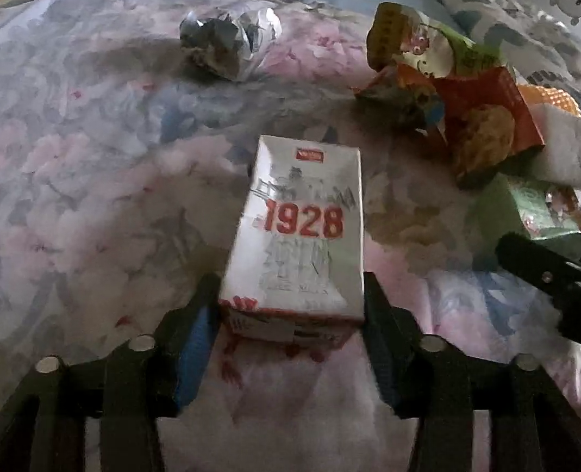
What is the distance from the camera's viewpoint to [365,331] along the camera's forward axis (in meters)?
0.101

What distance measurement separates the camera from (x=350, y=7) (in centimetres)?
58.3

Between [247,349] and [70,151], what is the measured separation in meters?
0.146

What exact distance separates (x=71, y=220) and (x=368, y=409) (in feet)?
0.510

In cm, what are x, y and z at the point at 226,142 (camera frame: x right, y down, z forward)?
(-3.6, -5.1, 17.9)

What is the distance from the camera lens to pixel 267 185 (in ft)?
0.435

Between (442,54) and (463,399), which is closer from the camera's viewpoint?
(463,399)

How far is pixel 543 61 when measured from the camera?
41.1 cm

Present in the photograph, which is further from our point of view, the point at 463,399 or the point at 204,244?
the point at 204,244

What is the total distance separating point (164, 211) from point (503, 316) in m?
0.180

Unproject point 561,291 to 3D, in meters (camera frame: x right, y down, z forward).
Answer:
(0.117, 0.028, 0.110)

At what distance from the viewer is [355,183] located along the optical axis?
13.7cm

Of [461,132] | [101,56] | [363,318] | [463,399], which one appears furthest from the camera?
[101,56]

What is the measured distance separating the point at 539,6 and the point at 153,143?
1844 millimetres

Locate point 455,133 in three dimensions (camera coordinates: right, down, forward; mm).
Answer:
(106, -63, 189)

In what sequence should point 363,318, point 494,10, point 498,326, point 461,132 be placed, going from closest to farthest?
point 363,318 < point 498,326 < point 461,132 < point 494,10

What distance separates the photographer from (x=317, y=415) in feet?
0.373

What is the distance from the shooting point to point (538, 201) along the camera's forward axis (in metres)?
0.163

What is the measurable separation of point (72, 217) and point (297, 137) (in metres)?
0.134

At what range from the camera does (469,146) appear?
0.588ft

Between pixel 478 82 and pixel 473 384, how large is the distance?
177mm

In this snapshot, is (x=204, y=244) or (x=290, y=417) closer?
(x=290, y=417)

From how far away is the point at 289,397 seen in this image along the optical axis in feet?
0.382
